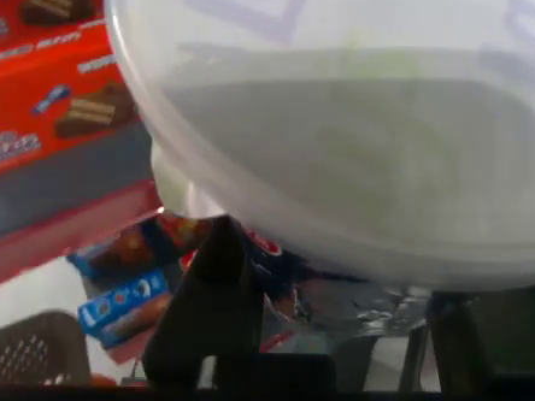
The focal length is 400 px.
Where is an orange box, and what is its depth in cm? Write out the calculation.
Pixel: (23, 100)
Edges: (10, 47), (39, 157)
Size in the image = sqrt((39 - 10)^2 + (157 - 47)^2) = 114 px
True size: about 10.2 cm
Distance from the camera = focal length * true size / size in the image = 400 * 10.2 / 114 = 35.8 cm
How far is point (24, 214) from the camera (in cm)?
35.8
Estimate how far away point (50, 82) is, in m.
0.347
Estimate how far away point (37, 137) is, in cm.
37.4
